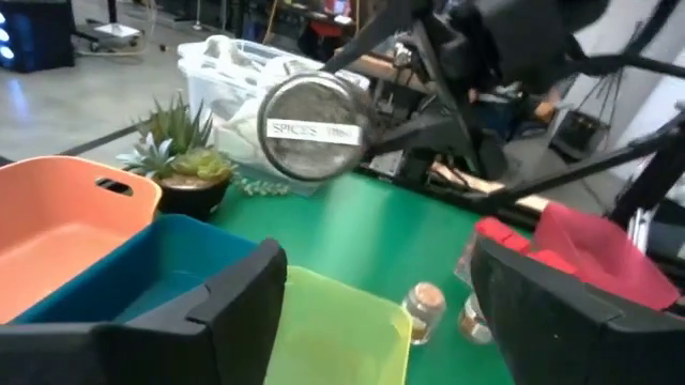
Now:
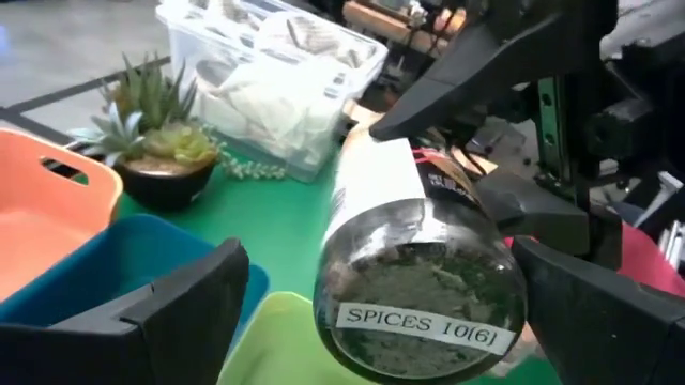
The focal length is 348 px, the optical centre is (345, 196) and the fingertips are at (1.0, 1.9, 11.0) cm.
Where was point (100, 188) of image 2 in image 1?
[142, 197]
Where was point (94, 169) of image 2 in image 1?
[138, 182]
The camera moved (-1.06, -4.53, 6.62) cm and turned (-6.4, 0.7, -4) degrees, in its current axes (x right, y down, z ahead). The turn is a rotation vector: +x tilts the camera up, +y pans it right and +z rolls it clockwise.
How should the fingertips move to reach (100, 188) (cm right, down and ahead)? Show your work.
Match in image 1: (142, 197)
Lens distortion: small
Corrected for the turn = (142, 197) rotated by (6.4, -0.7, 4) degrees = (136, 143)
Disparity in y = 143 - 188 = -45 px
Pixels from centre = 143 - 196 = -53 px
Depth = (focal length × move down - pixels from centre × move ahead) / disparity = (348 × (-4.53) - (-53) × 6.62) / (-45) = (-1576.44 - (-350.86)) / (-45) = -1225.58 / (-45) = 27.2 cm
Right of the camera ≈ -19.4 cm
Down from the camera ≈ -0.6 cm
Offset = (right, down, depth) - fingertips = (-19.4, -0.6, 27.2) - (1.0, 1.9, 11.0) = (-20.4, -2.5, 16.2) cm
Between the fingers? no
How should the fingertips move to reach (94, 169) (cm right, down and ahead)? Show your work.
Match in image 1: (138, 182)
Lens distortion: small
Corrected for the turn = (138, 182) rotated by (6.4, -0.7, 4) degrees = (132, 128)
Disparity in y = 128 - 169 = -41 px
Pixels from centre = 128 - 196 = -68 px
Depth = (focal length × move down - pixels from centre × move ahead) / disparity = (348 × (-4.53) - (-68) × 6.62) / (-41) = (-1576.44 - (-450.16)) / (-41) = -1126.28 / (-41) = 27.5 cm
Right of the camera ≈ -20.1 cm
Down from the camera ≈ -2.1 cm
Offset = (right, down, depth) - fingertips = (-20.1, -2.1, 27.5) - (1.0, 1.9, 11.0) = (-21.1, -4.0, 16.5) cm
Between the fingers? no
